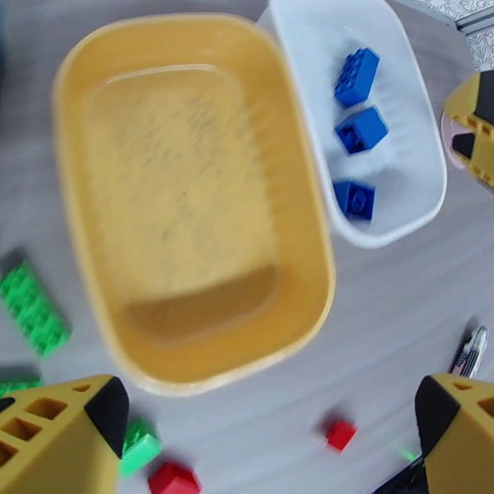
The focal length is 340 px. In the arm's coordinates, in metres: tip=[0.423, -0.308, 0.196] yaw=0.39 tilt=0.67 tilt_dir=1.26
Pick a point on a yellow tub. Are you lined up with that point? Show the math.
Yellow tub: at (193, 203)
Spot straight below the gripper: (155, 307)
Gap right in the picture ≈ 0.030 m
Gap up in the picture ≈ 0.081 m
Picture right, in the arm's axes = (cos(yaw), sin(yaw)) = (cos(0.39), sin(0.39)) = (0.925, 0.380)
Picture up, in the arm's axes = (-sin(yaw), cos(yaw)) = (-0.380, 0.925)
Move = gap right × picture right + gap up × picture up = 0.030 × (0.925, 0.380) + 0.081 × (-0.380, 0.925) = (-0.003, 0.086) m
New position = tip + move = (0.423, -0.308) + (-0.003, 0.086) = (0.420, -0.222) m
Length of the move = √((-0.003)² + 0.086²) = 0.086 m
Lined up (within 0.02 m)? 0.086 ≥ 0.02, so no
